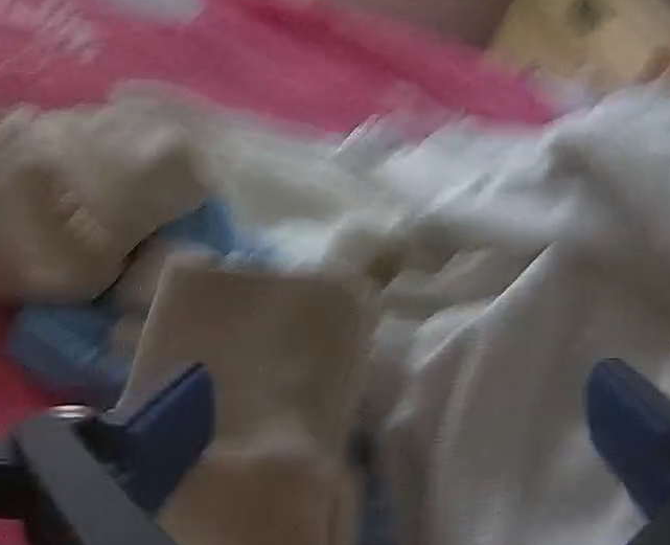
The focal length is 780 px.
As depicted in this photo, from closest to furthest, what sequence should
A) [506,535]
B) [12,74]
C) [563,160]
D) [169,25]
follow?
[506,535], [563,160], [12,74], [169,25]

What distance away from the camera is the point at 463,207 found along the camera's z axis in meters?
0.311

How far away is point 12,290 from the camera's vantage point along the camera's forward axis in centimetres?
32.6

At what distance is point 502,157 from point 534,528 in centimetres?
17.6

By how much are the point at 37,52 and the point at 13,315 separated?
0.730ft

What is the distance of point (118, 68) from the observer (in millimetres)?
494

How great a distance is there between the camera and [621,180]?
0.874 ft

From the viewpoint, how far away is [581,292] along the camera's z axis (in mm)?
258

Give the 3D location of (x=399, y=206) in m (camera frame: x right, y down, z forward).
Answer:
(0.028, -0.028, 0.333)

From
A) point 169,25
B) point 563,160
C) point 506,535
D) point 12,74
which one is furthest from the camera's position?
point 169,25

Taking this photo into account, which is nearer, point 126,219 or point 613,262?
point 613,262

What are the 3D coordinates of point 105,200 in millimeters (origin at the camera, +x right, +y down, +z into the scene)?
(-105, -31, 345)

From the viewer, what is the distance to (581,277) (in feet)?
0.854

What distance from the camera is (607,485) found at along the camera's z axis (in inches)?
8.65

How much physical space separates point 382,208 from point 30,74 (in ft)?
0.857

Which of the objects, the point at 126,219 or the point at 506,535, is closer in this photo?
the point at 506,535

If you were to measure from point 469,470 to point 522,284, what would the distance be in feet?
0.220

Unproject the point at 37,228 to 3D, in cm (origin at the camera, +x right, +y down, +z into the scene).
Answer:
(-13.5, -1.7, 33.5)

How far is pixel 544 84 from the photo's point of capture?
0.760 meters

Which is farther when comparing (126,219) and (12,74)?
(12,74)

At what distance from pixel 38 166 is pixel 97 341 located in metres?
0.091

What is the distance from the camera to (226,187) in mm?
390

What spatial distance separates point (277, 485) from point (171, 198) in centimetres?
18.4
